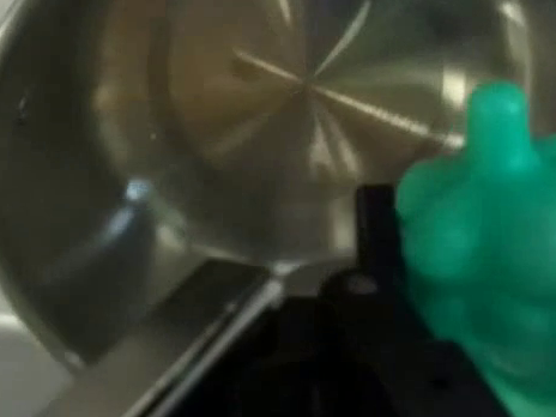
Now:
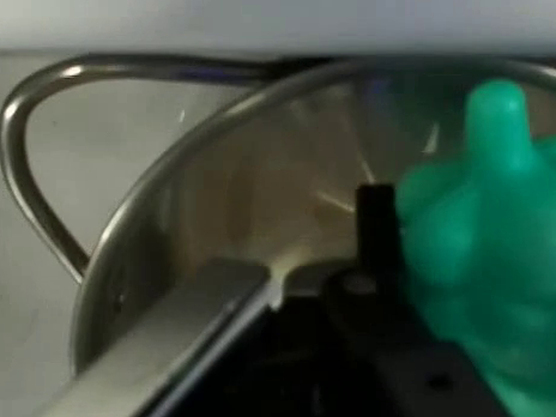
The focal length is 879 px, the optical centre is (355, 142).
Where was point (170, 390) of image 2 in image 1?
on the gripper
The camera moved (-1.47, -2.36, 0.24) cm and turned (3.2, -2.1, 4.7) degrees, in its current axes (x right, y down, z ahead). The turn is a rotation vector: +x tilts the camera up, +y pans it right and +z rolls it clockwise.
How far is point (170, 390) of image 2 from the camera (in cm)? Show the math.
Match in image 1: it moves with the camera, so can't triangulate
Depth by eye ≈ 10.0 cm
